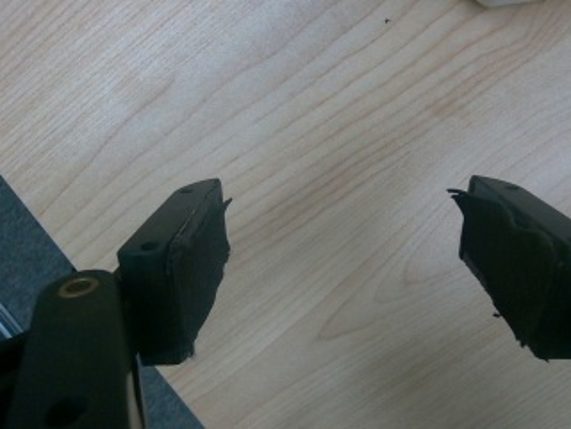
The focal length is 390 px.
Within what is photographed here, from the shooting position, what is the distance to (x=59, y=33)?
0.170 m

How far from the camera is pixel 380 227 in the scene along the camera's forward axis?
166 millimetres

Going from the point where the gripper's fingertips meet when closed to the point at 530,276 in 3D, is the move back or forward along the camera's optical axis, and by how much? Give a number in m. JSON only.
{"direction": "back", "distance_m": 0.031}

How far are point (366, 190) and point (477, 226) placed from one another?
0.070m

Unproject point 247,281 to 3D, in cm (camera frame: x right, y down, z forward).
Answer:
(-1.7, 3.0, 17.5)

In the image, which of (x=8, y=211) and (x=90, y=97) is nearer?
(x=90, y=97)

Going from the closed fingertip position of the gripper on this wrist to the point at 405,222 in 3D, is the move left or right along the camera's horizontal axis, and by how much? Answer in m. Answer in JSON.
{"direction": "right", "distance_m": 0.038}

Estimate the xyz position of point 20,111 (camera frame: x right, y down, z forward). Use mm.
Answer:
(-113, -44, 175)

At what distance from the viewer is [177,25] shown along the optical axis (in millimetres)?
165

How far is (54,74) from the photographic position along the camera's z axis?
17.2 centimetres

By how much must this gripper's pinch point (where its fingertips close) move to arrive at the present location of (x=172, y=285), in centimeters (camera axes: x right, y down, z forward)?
(-3.6, 1.8, -3.2)

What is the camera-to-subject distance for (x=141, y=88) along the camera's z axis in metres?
0.169

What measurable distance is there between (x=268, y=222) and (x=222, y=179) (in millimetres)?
27

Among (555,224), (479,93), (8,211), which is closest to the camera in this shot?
(555,224)

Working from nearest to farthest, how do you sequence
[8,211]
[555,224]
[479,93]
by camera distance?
1. [555,224]
2. [479,93]
3. [8,211]

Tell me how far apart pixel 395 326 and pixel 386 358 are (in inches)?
0.62

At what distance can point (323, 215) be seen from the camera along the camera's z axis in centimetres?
16.8

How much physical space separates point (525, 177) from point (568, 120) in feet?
0.096

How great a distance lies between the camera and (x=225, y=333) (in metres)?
0.179

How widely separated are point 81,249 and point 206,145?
73 mm

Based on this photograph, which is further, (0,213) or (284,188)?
(0,213)

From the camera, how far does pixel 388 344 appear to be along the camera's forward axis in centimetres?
17.2

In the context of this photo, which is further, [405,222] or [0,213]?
[0,213]

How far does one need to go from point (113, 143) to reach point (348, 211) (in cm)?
10.5

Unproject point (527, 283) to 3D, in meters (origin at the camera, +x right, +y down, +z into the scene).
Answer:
(0.051, 0.014, 0.077)

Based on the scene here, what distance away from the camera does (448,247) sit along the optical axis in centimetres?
16.4

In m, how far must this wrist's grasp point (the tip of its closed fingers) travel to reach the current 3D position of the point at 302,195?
0.061
